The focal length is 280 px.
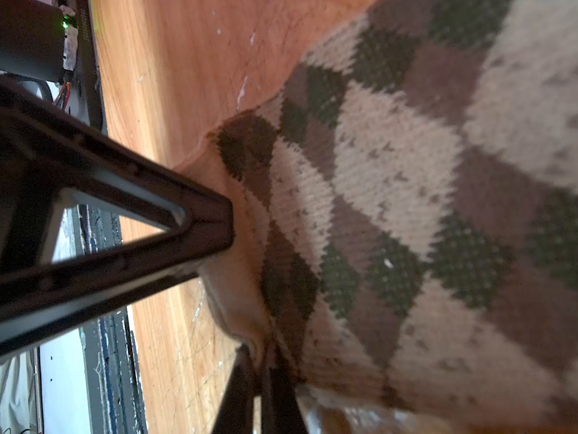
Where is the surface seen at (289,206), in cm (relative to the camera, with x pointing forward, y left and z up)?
(8.5, 0.0, 0.3)

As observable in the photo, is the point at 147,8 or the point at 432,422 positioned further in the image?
the point at 147,8

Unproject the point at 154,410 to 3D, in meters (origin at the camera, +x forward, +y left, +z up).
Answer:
(0.165, 0.079, -0.105)

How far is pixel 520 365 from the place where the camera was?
0.205 feet

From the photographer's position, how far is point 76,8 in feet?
0.766

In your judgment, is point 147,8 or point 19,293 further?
point 147,8

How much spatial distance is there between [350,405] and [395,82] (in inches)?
3.14

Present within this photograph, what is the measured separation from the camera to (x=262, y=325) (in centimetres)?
9.4

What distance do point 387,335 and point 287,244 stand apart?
3.4cm

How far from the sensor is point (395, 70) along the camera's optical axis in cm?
6.2

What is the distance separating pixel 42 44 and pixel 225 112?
0.764ft

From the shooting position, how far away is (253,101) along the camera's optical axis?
104 millimetres

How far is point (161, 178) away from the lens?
86 millimetres

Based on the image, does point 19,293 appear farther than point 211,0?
No

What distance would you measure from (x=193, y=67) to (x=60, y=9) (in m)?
0.225

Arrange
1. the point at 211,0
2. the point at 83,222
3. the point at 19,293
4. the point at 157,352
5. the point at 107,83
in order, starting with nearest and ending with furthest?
the point at 19,293, the point at 211,0, the point at 157,352, the point at 107,83, the point at 83,222

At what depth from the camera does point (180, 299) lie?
0.143 m

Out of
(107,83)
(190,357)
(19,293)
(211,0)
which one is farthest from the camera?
(107,83)

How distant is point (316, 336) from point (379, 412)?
0.075 ft

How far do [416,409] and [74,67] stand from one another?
32.3 cm

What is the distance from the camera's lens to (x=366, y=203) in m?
0.070

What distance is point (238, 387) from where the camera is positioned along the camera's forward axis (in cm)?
7.5

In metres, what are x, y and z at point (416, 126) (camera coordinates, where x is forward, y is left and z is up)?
(0.061, -0.026, 0.018)
